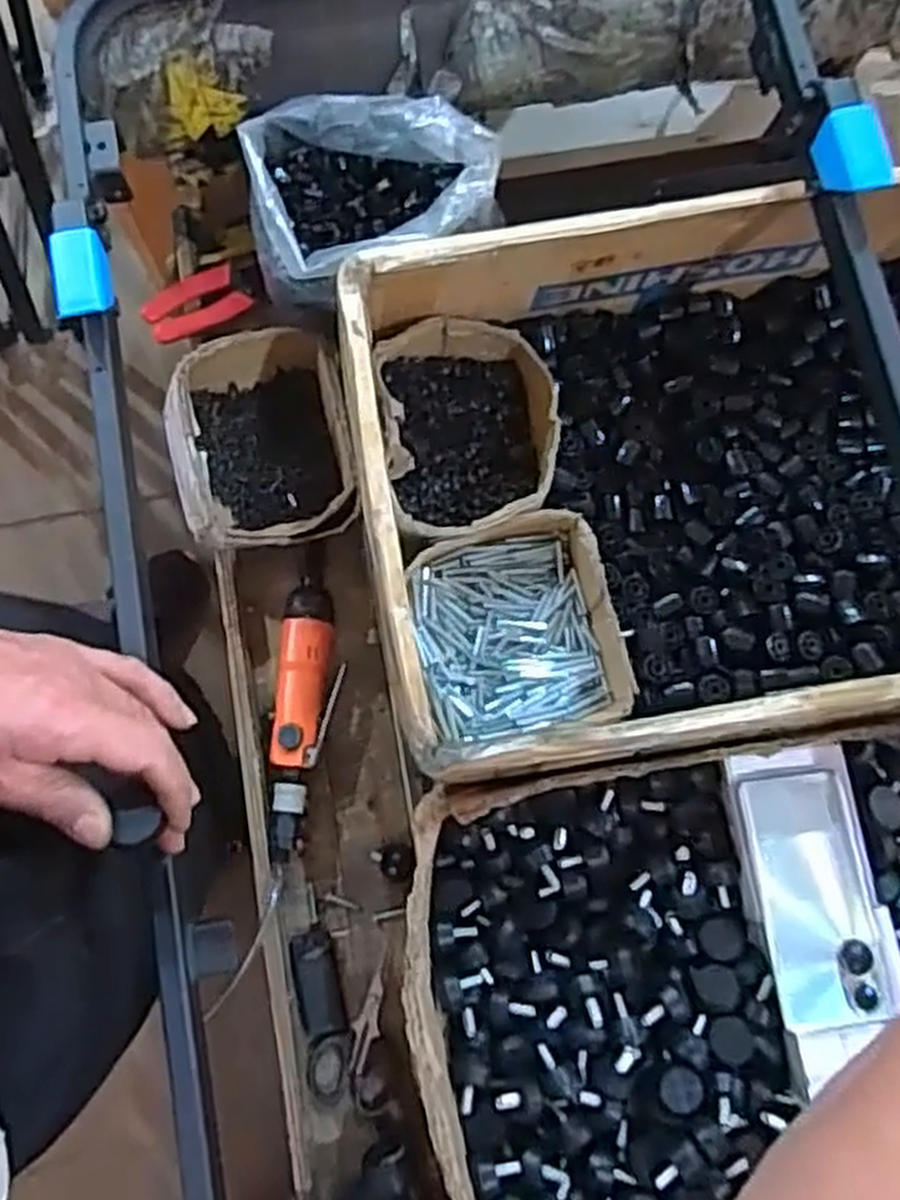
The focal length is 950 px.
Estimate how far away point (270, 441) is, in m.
0.733
